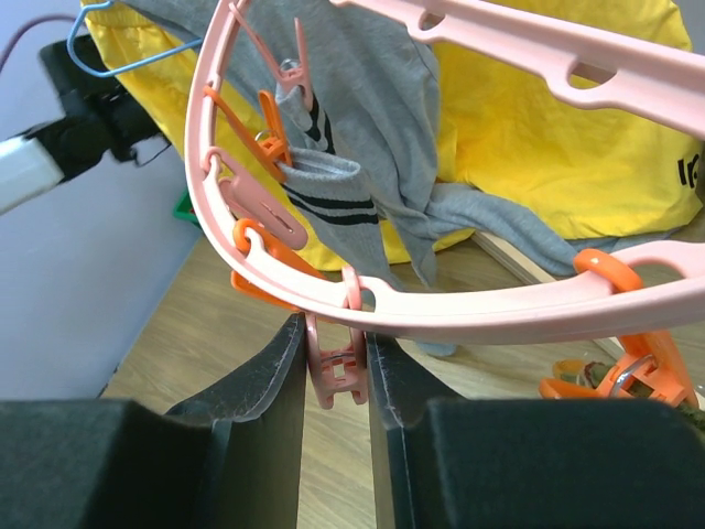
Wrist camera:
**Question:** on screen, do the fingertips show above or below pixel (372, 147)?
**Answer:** Below.

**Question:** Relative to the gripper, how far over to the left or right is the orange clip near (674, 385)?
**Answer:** Right 13.4 cm.

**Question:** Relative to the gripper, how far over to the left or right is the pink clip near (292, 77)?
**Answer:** Left 3.2 cm.

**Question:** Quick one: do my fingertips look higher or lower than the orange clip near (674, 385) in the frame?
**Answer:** Higher.

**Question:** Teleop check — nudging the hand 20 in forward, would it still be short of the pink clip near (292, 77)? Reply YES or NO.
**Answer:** NO.

